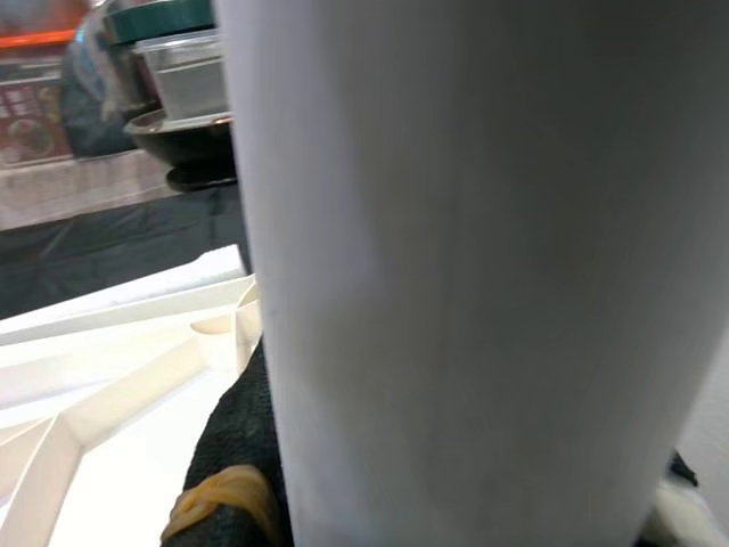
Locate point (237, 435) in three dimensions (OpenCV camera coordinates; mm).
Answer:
(-19, 25, 70)

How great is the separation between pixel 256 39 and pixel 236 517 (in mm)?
61

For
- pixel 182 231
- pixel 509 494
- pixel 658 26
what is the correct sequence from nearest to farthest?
pixel 658 26 < pixel 509 494 < pixel 182 231

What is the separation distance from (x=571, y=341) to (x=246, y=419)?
0.156 feet

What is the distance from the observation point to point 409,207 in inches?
1.86

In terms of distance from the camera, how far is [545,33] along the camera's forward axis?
4.0 centimetres

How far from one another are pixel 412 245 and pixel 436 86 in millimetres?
16

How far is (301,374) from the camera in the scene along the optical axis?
0.199 feet

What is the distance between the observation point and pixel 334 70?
0.04m

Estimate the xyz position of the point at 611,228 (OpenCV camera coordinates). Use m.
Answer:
(0.025, -0.004, 0.047)

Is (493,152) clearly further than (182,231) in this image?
No

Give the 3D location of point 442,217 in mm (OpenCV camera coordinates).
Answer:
(8, -5, 47)

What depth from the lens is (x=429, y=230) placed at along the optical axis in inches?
1.88

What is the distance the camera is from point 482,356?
5.2 cm

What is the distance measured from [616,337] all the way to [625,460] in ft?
0.07

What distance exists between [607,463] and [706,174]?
0.04 metres

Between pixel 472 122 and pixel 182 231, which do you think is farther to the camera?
pixel 182 231

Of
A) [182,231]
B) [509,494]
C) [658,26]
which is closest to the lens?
[658,26]

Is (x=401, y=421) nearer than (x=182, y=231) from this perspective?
Yes

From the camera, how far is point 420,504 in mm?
62

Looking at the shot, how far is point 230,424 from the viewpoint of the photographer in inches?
2.74

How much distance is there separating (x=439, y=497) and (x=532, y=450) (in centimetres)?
1.4

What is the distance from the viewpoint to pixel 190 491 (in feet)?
0.22
